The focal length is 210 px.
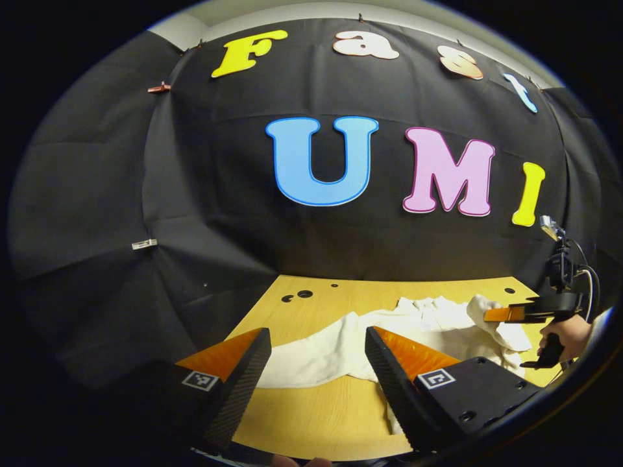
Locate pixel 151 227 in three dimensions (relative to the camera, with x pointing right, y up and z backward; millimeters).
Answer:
(-549, 28, -560)

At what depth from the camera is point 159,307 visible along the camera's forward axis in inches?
21.67

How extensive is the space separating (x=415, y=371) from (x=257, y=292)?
0.804 m

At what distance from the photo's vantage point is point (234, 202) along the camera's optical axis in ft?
2.252

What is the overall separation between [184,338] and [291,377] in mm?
545

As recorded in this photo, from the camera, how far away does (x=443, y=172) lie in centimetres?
53.5

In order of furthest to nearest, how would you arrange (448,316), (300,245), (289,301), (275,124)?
(300,245), (289,301), (275,124), (448,316)

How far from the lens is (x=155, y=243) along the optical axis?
57.0cm

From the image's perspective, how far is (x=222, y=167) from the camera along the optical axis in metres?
0.634

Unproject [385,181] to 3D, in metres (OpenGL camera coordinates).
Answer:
(0.224, 0.180, -0.590)

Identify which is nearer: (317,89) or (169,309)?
(317,89)

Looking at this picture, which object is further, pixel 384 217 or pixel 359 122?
pixel 384 217

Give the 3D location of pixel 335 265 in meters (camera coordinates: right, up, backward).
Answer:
(0.090, -0.135, -0.758)

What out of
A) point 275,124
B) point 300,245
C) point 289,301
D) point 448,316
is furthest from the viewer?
point 300,245

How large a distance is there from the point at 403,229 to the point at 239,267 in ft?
2.058

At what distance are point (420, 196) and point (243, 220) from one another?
602 mm

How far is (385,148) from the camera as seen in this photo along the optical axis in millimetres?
549

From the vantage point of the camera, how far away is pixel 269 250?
2.526 ft

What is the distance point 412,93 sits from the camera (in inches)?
18.13

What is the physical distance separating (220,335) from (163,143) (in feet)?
2.867

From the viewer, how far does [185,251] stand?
2.147 feet

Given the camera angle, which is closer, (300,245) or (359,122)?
(359,122)

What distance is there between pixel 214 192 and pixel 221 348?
68.8cm
